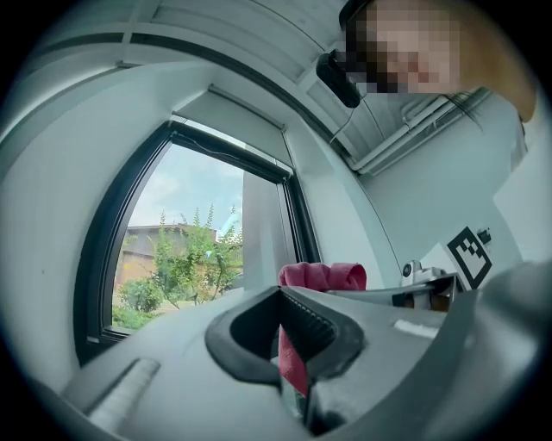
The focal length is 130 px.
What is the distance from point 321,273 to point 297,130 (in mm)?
1103

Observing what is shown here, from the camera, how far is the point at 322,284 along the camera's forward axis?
0.114m

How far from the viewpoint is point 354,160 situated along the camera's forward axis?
5.274 ft

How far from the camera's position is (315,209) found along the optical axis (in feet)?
2.099

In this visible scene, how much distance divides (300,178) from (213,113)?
638mm

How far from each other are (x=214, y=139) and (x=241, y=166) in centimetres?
19.8

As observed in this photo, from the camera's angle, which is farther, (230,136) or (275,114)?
(275,114)

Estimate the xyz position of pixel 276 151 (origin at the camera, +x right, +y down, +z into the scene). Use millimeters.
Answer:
(-5, -435, 756)

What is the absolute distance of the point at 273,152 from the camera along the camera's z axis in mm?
715

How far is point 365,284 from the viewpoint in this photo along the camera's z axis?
0.124m

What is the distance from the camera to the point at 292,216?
25.91 inches

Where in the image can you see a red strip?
(292,357)

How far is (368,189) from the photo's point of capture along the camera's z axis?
1.698 m

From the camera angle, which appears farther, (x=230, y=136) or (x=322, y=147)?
(x=322, y=147)

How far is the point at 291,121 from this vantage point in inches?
39.82

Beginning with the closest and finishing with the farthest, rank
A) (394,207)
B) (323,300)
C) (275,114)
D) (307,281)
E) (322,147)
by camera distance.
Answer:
(323,300) < (307,281) < (322,147) < (275,114) < (394,207)

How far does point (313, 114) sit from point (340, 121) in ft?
1.505

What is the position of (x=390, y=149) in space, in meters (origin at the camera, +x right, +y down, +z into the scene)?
(1.495, -0.945, 1.268)
